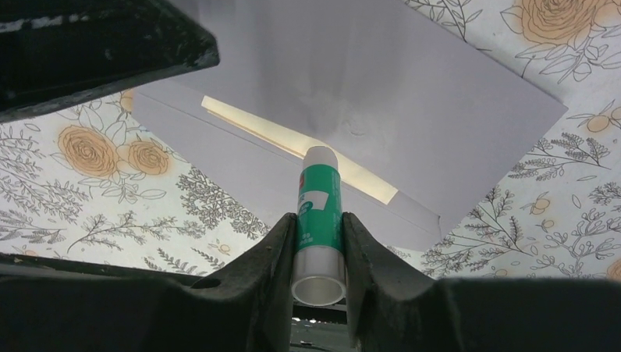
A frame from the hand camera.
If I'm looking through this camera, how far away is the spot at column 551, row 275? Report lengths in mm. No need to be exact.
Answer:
It's about 257 millimetres away.
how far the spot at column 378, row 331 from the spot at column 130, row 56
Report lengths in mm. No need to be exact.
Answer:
It comes to 121 millimetres.
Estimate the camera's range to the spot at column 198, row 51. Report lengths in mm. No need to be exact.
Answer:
It's roughly 137 millimetres from the lens.
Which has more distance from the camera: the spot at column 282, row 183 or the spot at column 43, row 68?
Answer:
The spot at column 282, row 183 lies farther out.
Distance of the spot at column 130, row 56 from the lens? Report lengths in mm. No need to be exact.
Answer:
The depth is 121 millimetres.
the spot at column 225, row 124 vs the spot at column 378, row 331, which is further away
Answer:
I'd go with the spot at column 225, row 124.
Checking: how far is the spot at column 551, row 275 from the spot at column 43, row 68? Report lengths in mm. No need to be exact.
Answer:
Estimated: 331 millimetres.
